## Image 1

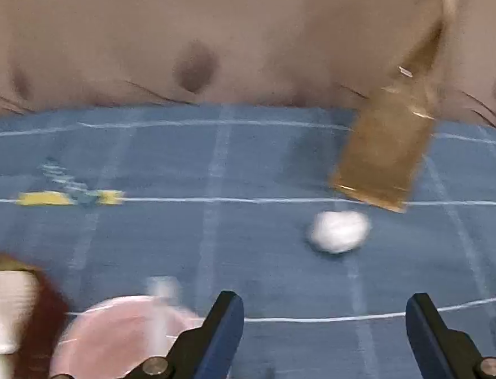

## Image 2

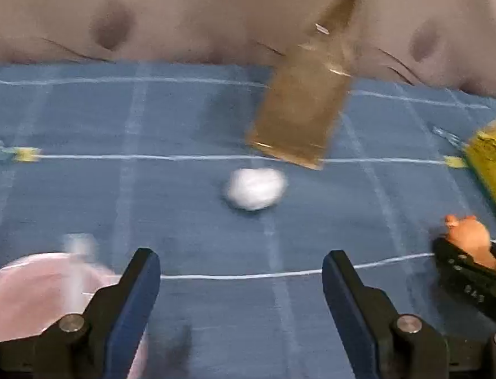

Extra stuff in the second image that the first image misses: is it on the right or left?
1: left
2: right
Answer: 2
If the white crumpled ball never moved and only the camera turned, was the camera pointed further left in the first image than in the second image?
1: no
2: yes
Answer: 2
